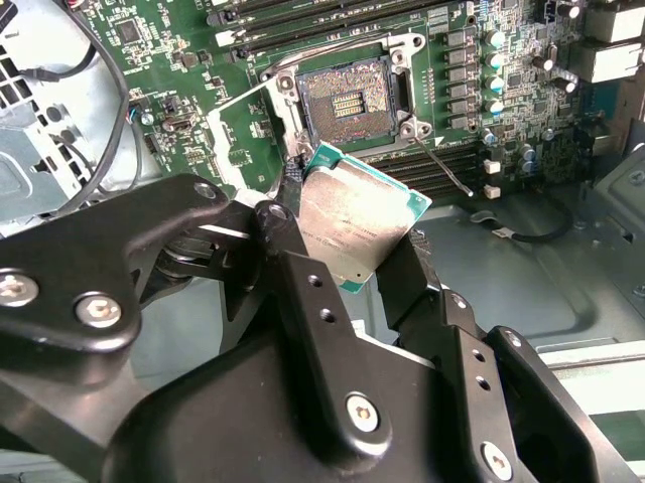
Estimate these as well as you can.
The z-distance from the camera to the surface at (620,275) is 21.2 centimeters.
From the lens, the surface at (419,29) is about 23.5 centimeters away.
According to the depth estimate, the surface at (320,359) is 7.0 centimeters from the camera.
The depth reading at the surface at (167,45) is 24.3 centimeters.
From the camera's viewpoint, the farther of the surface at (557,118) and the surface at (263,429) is the surface at (557,118).
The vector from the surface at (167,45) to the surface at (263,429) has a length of 25.0 centimeters.
